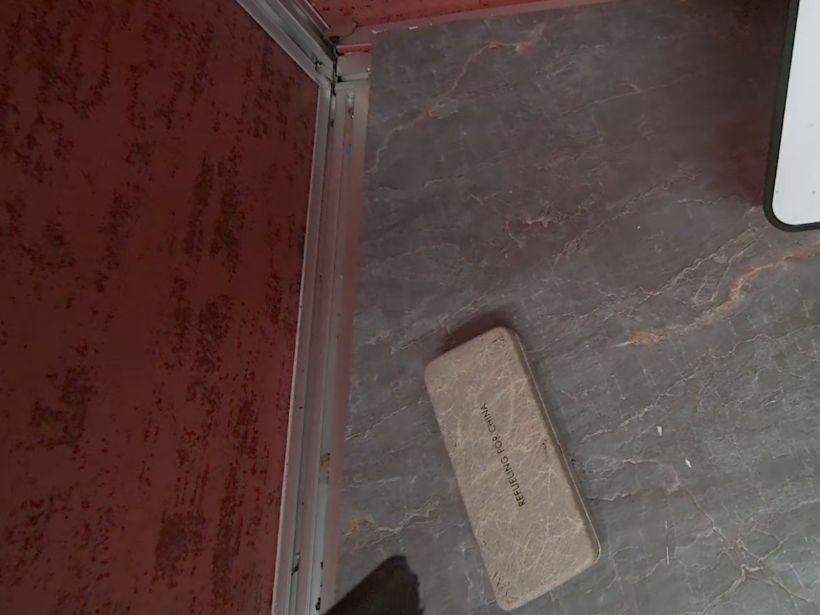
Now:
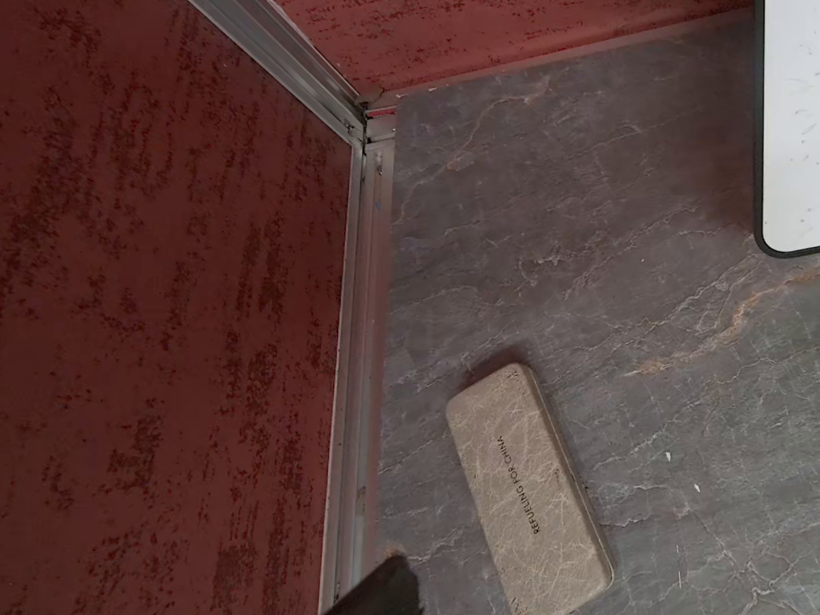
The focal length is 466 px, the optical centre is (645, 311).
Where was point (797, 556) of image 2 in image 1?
[787, 534]
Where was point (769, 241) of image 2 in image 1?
[777, 213]
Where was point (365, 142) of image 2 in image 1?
[334, 81]
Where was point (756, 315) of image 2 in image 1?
[754, 290]
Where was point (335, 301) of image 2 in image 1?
[298, 253]
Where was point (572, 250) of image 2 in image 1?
[564, 212]
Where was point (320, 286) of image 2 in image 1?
[281, 235]
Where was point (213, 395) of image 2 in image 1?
[157, 346]
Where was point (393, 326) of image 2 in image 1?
[364, 282]
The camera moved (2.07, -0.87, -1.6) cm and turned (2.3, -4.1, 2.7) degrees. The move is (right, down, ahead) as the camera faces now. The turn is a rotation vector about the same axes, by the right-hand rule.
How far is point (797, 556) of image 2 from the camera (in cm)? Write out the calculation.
Match in image 1: (787, 534)
Lens distortion: small, but non-square pixels can throw off triangulation
Depth by eye ≈ 31.5 cm
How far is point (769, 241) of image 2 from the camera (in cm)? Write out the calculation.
Match in image 1: (777, 213)
Lens distortion: small
Corrected for the turn = (777, 213) rotated by (-2.3, 4.1, -2.7) degrees = (808, 223)
Parallax in x = 808 - 769 = 39 px
Pixels from centre = 808 - 645 = 163 px
Depth = (focal length × move right - pixels from centre × move ahead) / parallax = (466 × 2.07 - 163 × (-1.6)) / 39 = (964.62 - (-260.8)) / 39 = 1225.42 / 39 = 31.4 cm
